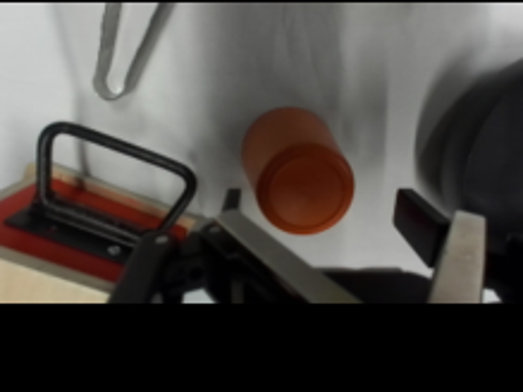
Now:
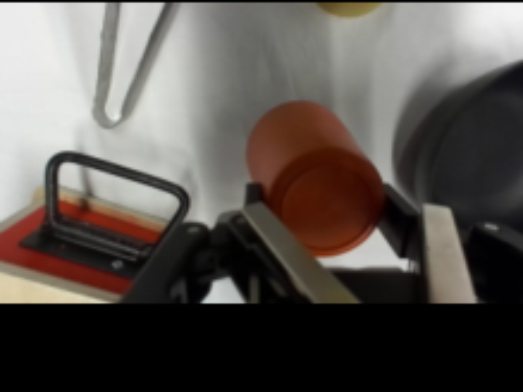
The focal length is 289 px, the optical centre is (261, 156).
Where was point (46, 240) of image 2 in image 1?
[36, 219]
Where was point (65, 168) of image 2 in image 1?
[60, 141]
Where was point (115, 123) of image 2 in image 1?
[118, 95]
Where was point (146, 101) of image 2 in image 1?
[152, 74]
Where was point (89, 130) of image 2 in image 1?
[88, 102]
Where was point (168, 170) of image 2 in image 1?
[173, 150]
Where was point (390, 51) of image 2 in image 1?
[421, 30]
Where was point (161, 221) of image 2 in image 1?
[163, 206]
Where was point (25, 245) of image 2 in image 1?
[11, 223]
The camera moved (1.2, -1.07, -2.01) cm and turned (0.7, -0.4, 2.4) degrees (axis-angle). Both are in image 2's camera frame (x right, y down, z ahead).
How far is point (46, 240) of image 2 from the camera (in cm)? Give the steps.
In image 1: (36, 219)
Lens distortion: small
With the camera's turn undone = (36, 219) rotated by (-0.7, 0.4, -2.4) degrees = (41, 232)
Disparity in y = 232 - 240 = -8 px, too small to triangulate
Depth by eye ≈ 20.5 cm
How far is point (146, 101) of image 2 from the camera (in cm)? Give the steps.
In image 1: (152, 74)
Lens distortion: small
With the camera's turn undone = (152, 74) rotated by (-0.7, 0.4, -2.4) degrees = (151, 83)
Disparity in y = 83 - 101 = -18 px
Pixels from centre = 83 - 156 = -73 px
Depth = (focal length · move down - pixels from centre · move ahead) / disparity = (289 · (-1.07) - (-73) · (-2.01)) / (-18) = (-309.23 - 146.73) / (-18) = -455.96 / (-18) = 25.3 cm
